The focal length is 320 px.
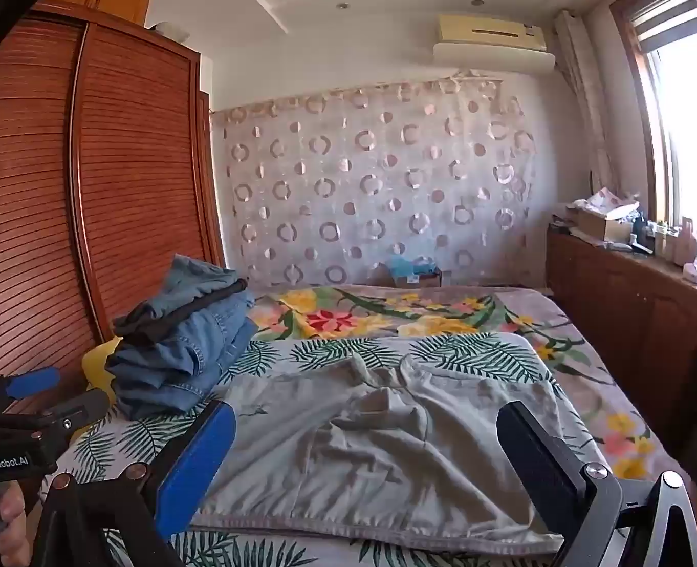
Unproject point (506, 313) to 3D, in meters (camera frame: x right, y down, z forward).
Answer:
(0.626, 0.110, 1.153)

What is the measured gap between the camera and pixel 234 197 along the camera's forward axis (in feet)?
7.693

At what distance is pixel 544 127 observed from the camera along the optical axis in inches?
69.12

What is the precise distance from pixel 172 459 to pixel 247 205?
8.119ft

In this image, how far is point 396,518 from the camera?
16.0 centimetres

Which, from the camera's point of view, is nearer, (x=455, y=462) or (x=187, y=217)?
(x=455, y=462)

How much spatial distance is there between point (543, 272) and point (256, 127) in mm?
2384

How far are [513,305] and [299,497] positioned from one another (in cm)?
128.2

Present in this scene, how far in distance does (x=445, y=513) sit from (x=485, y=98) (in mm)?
2376

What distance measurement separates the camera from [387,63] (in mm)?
1902

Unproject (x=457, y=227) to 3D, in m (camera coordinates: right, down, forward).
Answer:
(0.741, -0.393, 2.074)

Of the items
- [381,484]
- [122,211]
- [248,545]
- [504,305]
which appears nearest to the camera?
[248,545]

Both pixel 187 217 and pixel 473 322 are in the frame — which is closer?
pixel 473 322

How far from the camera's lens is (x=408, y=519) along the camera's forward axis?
0.157m

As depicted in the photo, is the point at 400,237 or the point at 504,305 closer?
the point at 504,305

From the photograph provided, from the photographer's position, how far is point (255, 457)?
23.0 centimetres

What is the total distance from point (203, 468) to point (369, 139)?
2261mm

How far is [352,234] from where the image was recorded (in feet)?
7.349

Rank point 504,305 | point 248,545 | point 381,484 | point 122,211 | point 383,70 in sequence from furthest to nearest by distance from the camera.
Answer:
1. point 383,70
2. point 504,305
3. point 122,211
4. point 381,484
5. point 248,545

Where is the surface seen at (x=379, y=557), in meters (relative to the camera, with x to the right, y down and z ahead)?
(0.016, 0.162, 0.138)

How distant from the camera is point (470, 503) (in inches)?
6.30

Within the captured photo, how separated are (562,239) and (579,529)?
2203 millimetres

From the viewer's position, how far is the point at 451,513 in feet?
0.507
